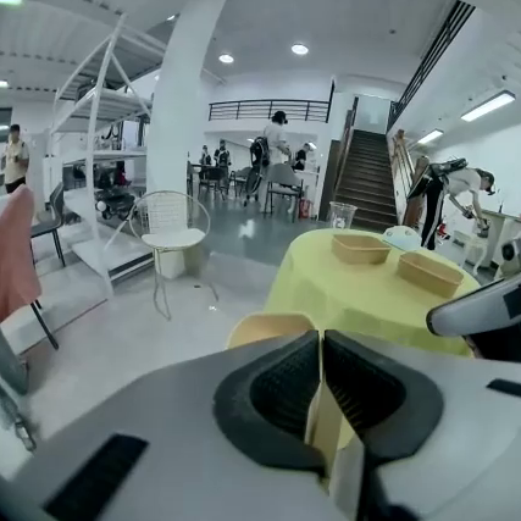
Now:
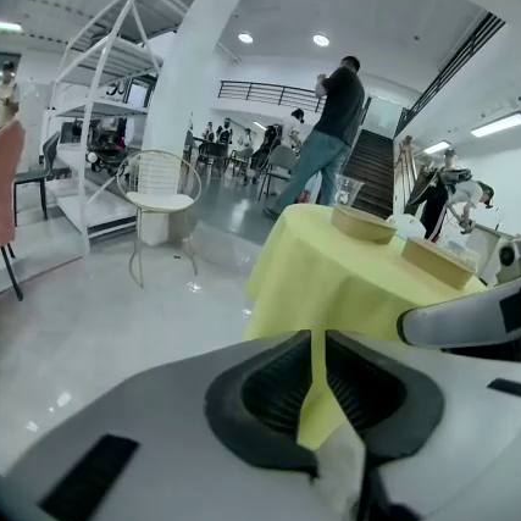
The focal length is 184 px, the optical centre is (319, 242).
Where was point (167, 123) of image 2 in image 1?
[166, 162]
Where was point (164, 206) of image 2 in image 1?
[178, 244]
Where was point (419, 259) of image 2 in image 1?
[413, 276]
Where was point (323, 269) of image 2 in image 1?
[334, 304]
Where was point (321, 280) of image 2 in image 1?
[333, 312]
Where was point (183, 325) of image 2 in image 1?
[214, 349]
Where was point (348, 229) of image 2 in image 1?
[346, 257]
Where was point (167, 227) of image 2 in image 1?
[184, 260]
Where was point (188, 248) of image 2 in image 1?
[206, 277]
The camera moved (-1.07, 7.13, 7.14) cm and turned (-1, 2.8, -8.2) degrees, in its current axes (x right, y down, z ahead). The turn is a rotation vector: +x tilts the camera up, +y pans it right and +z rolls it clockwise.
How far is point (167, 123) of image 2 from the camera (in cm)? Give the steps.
Match in image 1: (166, 162)
Lens distortion: too large to triangulate
Depth ≈ 96.7 cm
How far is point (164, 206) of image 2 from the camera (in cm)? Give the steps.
Match in image 1: (178, 244)
Lens distortion: too large to triangulate
Depth ≈ 86.8 cm
